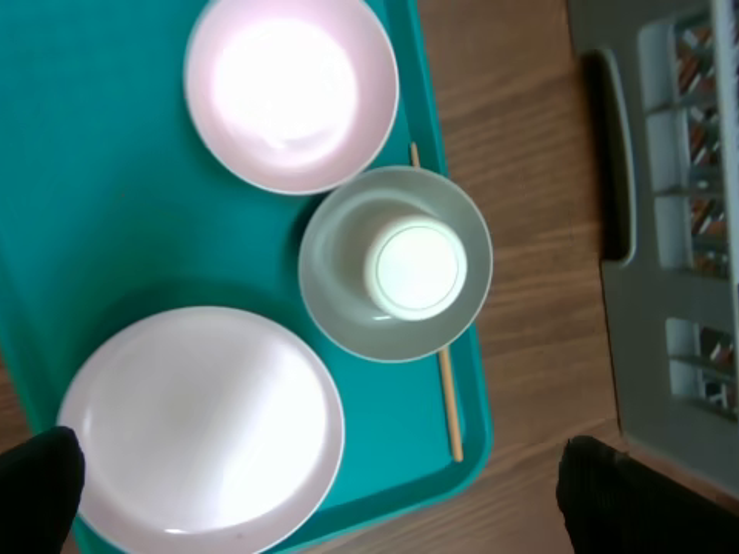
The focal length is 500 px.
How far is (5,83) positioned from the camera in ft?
0.906

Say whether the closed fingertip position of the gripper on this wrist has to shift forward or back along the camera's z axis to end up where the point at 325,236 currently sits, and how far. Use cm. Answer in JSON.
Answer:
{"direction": "forward", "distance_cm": 20.5}

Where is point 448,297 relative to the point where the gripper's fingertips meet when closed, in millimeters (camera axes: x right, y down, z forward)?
(52, -23, 180)

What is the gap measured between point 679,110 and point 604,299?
0.501 ft

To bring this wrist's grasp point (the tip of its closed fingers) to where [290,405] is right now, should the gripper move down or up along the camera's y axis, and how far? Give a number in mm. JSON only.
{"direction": "down", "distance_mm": 58}

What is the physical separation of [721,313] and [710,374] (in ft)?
0.163

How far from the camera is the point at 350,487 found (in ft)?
1.241

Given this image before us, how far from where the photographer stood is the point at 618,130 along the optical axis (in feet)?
1.187

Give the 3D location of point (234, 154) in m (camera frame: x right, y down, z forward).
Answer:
(-0.079, -0.072, 0.287)

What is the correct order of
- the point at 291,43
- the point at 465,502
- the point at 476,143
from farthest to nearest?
the point at 465,502, the point at 476,143, the point at 291,43

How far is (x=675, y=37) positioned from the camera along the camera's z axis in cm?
30.4

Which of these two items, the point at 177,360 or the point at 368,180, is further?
the point at 177,360

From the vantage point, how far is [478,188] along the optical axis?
36.8 centimetres

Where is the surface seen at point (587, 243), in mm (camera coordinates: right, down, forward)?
(166, -25, 399)

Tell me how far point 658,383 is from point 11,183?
0.459 m

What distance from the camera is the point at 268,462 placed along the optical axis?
35.6 centimetres

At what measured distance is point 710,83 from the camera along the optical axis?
0.294 metres

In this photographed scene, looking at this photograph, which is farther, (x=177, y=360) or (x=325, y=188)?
(x=177, y=360)

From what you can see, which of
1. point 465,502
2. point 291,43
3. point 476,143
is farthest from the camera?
point 465,502

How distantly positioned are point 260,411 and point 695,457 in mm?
306

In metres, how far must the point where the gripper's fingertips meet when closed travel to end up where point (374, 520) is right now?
0.316

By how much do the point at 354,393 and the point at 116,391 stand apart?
0.541 ft

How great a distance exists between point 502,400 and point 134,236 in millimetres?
299

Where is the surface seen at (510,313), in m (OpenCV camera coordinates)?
(0.106, 0.028, 0.392)

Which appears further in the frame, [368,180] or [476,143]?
[476,143]

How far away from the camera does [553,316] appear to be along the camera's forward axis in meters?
0.402

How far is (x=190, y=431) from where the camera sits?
33.7cm
